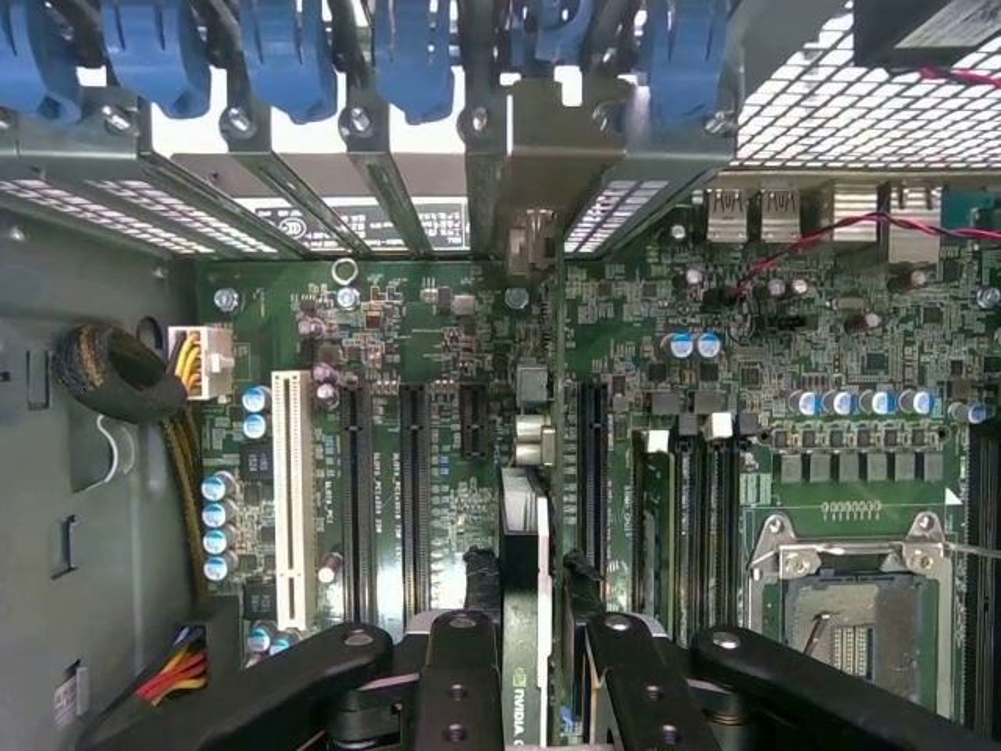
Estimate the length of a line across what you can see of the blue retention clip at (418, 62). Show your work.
Physical span: about 1.2 cm
Edges: (374, 62), (451, 62)
Apparent span = 451 - 374 = 77 px
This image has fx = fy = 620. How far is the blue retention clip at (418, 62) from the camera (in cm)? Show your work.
Distance = focal length * physical span / apparent span = 620 * 1.2 / 77 = 9.7 cm
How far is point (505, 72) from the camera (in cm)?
10.3
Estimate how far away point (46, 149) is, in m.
0.103
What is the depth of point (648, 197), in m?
0.132
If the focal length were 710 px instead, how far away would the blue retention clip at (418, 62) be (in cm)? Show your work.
Distance = focal length * physical span / apparent span = 710 * 1.2 / 77 = 11.1 cm
